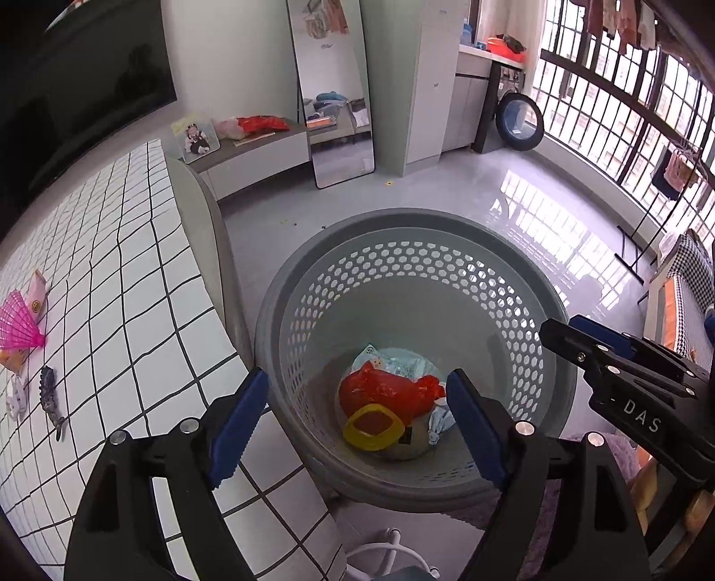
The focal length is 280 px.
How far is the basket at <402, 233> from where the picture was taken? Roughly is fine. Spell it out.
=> two hundred seventy-eight millimetres
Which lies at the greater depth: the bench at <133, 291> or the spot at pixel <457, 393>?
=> the bench at <133, 291>
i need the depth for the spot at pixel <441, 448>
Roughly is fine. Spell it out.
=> three hundred thirty-two millimetres
